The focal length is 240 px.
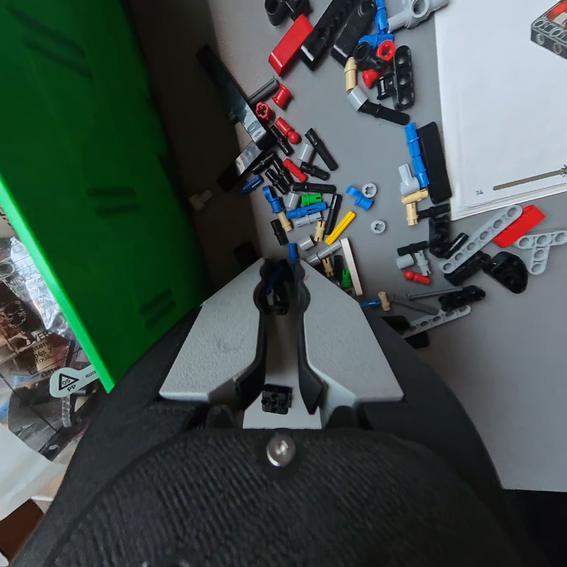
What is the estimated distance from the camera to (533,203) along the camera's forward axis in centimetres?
12.8

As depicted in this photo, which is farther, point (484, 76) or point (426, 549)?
point (484, 76)

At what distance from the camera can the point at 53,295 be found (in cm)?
6.6

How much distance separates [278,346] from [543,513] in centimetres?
35.5

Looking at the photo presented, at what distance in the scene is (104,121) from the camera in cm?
9.1

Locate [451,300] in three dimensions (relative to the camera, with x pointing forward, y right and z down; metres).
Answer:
(0.147, 0.104, 0.010)

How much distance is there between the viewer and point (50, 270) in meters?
0.062

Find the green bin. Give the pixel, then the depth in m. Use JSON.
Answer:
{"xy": [76, 184], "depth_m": 0.074}

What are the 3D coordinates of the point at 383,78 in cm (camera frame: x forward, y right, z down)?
(11.2, 4.7, -9.6)

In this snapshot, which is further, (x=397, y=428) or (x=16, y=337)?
(x=16, y=337)

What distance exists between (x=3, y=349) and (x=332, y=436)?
0.155 m

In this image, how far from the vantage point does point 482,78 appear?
11.1cm

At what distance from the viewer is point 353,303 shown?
0.318 ft

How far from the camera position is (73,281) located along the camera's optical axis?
68mm

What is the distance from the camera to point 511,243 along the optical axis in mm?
130

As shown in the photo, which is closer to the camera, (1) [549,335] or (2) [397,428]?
(2) [397,428]

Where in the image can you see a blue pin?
(292, 253)

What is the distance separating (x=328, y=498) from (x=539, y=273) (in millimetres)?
178

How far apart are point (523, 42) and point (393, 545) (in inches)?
7.24
